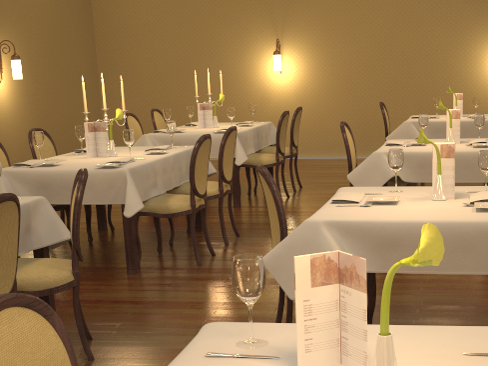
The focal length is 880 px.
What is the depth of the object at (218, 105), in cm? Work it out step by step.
Edge pixels: (221, 94), (213, 126)
Physical size ≈ 37.5 cm
Apparent size = √((221 - 213)² + (126 - 94)²) = 33 px
Depth = focal length · physical size / apparent size = 880 · 37.5 / 33 = 1000.0 cm
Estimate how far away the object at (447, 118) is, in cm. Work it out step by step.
Edge pixels: (443, 102), (454, 143)
Physical size ≈ 35.9 cm
Apparent size = √((454 - 443)² + (143 - 102)²) = 42 px
Depth = focal length · physical size / apparent size = 880 · 35.9 / 42 = 752.2 cm
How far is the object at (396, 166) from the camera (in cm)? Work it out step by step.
Edge pixels: (395, 147), (395, 190)
Physical size ≈ 23.1 cm
Apparent size = 190 - 147 = 43 px
Depth = focal length · physical size / apparent size = 880 · 23.1 / 43 = 472.7 cm
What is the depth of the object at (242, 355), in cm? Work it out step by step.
Edge pixels: (204, 354), (279, 357)
Physical size ≈ 18.3 cm
Apparent size = √((279 - 204)² + (357 - 354)²) = 75 px
Depth = focal length · physical size / apparent size = 880 · 18.3 / 75 = 214.7 cm
